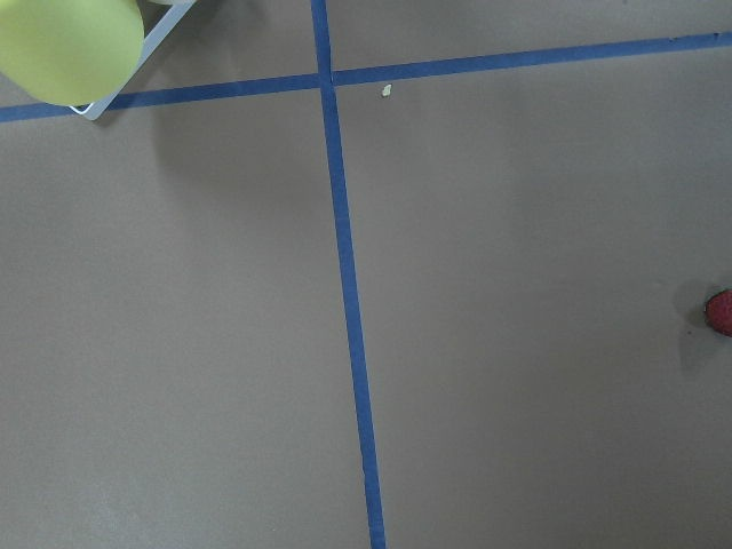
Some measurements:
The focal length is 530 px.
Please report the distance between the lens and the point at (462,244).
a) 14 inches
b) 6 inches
a
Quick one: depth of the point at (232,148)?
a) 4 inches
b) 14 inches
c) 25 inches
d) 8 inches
b
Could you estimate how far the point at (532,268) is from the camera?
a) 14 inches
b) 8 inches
a
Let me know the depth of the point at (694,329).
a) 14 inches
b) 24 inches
a
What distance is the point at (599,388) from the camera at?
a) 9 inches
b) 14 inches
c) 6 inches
b
